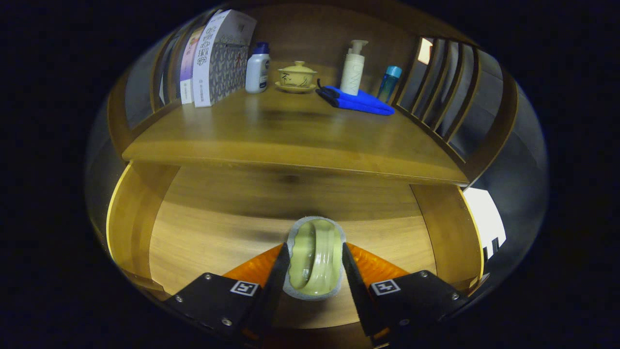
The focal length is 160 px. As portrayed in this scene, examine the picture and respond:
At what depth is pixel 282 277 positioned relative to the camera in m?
0.103

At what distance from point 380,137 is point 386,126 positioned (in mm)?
60

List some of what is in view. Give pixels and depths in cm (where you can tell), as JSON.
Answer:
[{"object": "drawer", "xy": [203, 237], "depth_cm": 17.0}, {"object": "blue cloth", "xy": [356, 101], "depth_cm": 24.1}, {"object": "pale green cup", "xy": [316, 257]}, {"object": "countertop", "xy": [290, 135], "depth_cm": 15.6}]

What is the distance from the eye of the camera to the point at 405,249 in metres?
0.207

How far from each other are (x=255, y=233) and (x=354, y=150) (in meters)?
0.171

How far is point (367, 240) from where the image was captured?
0.213 m

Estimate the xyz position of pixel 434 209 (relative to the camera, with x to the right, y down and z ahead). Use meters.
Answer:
(0.228, 0.062, 0.231)

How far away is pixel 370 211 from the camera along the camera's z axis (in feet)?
0.822

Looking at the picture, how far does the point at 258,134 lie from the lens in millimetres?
150

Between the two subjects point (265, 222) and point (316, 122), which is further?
point (265, 222)

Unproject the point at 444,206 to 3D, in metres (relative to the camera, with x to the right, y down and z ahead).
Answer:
(0.233, 0.052, 0.206)

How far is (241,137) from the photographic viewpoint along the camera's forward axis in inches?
5.57

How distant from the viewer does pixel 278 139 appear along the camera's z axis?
14.8cm

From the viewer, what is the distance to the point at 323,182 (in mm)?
278

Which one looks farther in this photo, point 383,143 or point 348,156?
point 383,143

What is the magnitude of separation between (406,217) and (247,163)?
0.911 feet

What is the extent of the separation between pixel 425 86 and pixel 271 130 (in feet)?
1.245

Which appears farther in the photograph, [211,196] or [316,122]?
[211,196]
